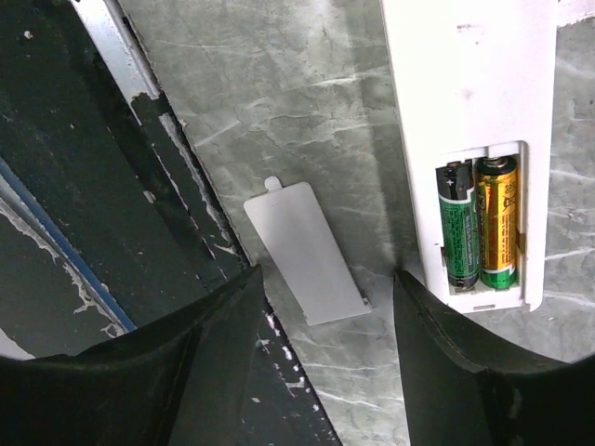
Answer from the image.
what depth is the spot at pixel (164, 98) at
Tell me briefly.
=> It's 12.3 cm away.
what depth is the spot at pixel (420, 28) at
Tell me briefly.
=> It's 8.2 cm away.
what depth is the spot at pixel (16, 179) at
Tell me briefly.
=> It's 14.4 cm away.
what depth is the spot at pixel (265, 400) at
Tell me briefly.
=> It's 20.3 cm away.
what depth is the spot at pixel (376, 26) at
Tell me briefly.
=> It's 10.2 cm away.
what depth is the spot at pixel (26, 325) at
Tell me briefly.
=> It's 18.4 cm away.
